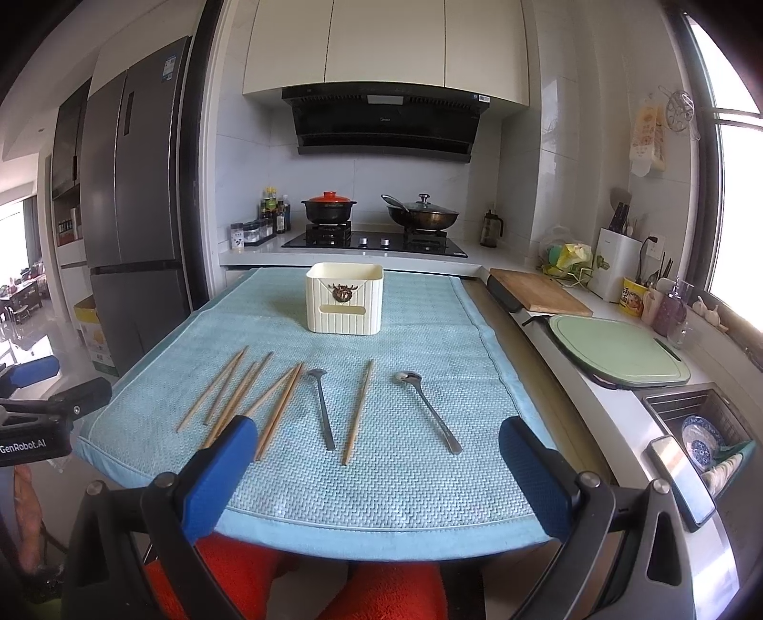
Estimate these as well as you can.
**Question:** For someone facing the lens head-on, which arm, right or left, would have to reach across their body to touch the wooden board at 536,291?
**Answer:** right

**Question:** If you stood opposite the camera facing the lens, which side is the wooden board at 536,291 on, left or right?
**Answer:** left

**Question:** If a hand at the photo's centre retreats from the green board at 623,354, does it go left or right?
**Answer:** left

